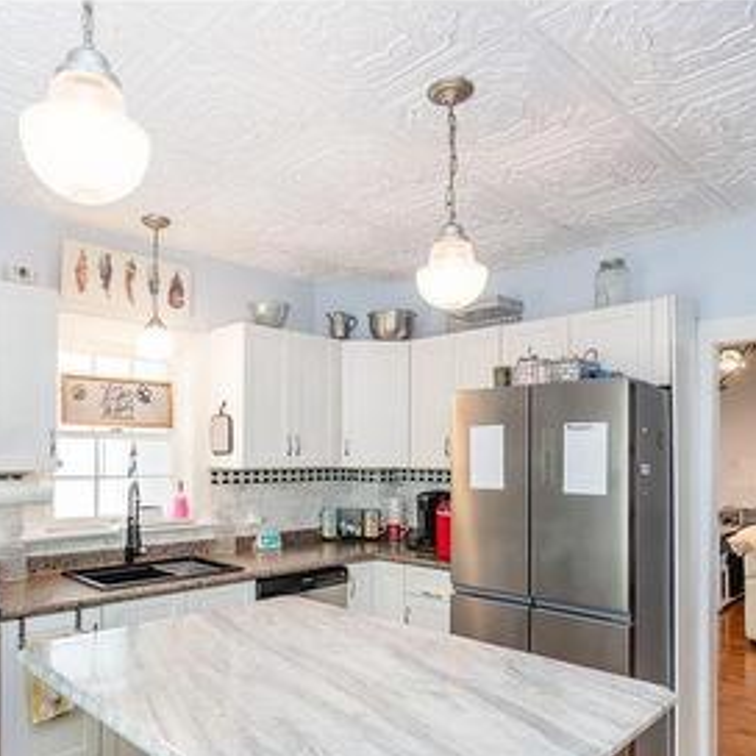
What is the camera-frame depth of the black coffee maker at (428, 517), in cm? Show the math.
Edges: (436, 489), (417, 551)
Real size across the line of sight ≈ 38.8 cm
Size in pixels = √((436 − 417)² + (551 − 489)²) = 65 px
Focal length ≈ 630 px
Distance from the camera = focal length × real size / size in pixels = 630 × 38.8 / 65 = 376.1 cm
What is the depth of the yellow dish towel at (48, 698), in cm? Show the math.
Edges: (32, 673), (32, 723)
Real size across the line of sight ≈ 18.3 cm
Size in pixels = 723 − 673 = 50 px
Distance from the camera = focal length × real size / size in pixels = 630 × 18.3 / 50 = 230.6 cm
